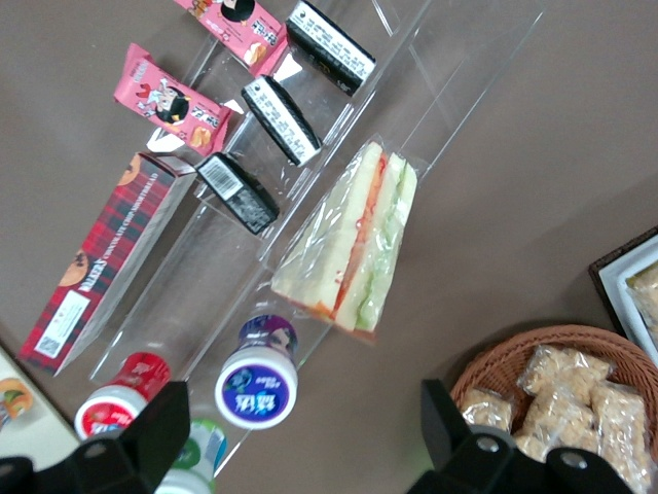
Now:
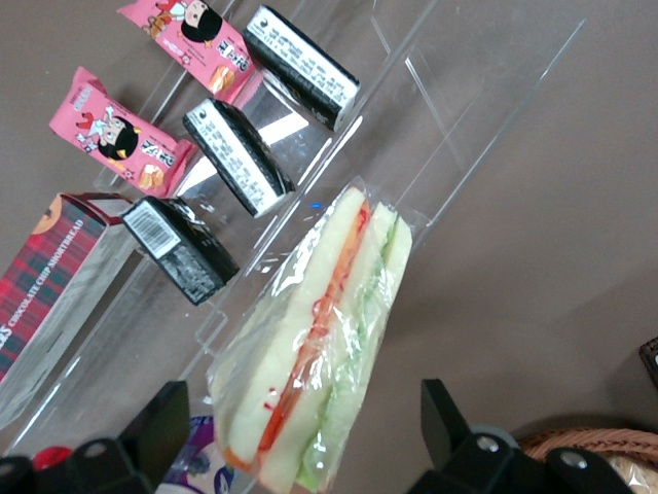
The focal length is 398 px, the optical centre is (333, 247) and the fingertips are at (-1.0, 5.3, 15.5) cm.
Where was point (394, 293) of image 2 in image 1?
[406, 217]
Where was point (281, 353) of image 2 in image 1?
[342, 251]
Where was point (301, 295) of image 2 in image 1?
[348, 216]
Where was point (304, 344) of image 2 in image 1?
[354, 246]
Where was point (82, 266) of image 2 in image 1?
[158, 209]
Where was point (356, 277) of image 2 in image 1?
[381, 205]
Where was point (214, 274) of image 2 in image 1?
[268, 210]
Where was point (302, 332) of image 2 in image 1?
[352, 239]
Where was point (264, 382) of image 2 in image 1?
[334, 267]
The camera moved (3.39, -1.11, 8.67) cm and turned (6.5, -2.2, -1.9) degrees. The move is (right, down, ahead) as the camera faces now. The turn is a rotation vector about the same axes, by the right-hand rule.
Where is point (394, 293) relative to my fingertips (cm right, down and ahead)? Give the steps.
Same point in image 1: (406, 217)
Lens distortion: small
Without the rotation = (406, 217) rotated by (-6.5, 2.2, 1.9) degrees = (422, 265)
Parallax in x = 422 - 394 = 28 px
Pixels from centre = 422 - 333 = 89 px
Depth = (focal length · move right - pixels from centre · move ahead) / parallax = (398 · 3.39 - 89 · 8.67) / 28 = (1349.22 - 771.63) / 28 = 577.59 / 28 = 20.6 cm
Right of the camera = (x - centre x) · depth / focal length = (394 - 333) · 20.6 / 398 = 3.2 cm
Down from the camera = (y - centre y) · depth / focal length = (293 - 247) · 20.6 / 398 = 2.4 cm
Offset = (right, down, depth) - fingertips = (3.2, 2.4, 20.6) - (-1.0, 5.3, 15.5) = (4.2, -2.9, 5.1) cm
Would closing now pinch that exact spot? no
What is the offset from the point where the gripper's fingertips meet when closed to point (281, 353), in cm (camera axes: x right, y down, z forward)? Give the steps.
Same point in image 1: (342, 251)
Lens distortion: small
Without the rotation = (342, 251) rotated by (-6.5, 2.2, 1.9) degrees = (357, 297)
Parallax in x = 357 - 281 = 76 px
Pixels from centre = 357 - 333 = 24 px
Depth = (focal length · move right - pixels from centre · move ahead) / parallax = (398 · 3.39 - 24 · 8.67) / 76 = (1349.22 - 208.08) / 76 = 1141.14 / 76 = 15.0 cm
Right of the camera = (x - centre x) · depth / focal length = (281 - 333) · 15.0 / 398 = -2.0 cm
Down from the camera = (y - centre y) · depth / focal length = (353 - 247) · 15.0 / 398 = 4.0 cm
Offset = (right, down, depth) - fingertips = (-2.0, 4.0, 15.0) - (-1.0, 5.3, 15.5) = (-1.0, -1.3, -0.5) cm
Would closing now pinch that exact spot? maybe
